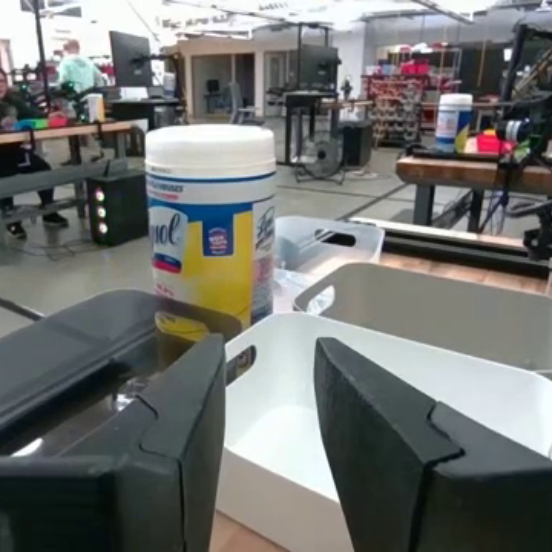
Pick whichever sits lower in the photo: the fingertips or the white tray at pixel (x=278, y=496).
The white tray at pixel (x=278, y=496)

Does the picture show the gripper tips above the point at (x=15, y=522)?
Yes

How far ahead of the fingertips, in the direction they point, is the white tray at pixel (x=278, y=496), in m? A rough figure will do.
Around 0.11 m

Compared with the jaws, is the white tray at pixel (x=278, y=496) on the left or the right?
Right

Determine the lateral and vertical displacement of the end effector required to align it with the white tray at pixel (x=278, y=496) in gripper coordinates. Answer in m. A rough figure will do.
Right by 0.01 m; down by 0.14 m

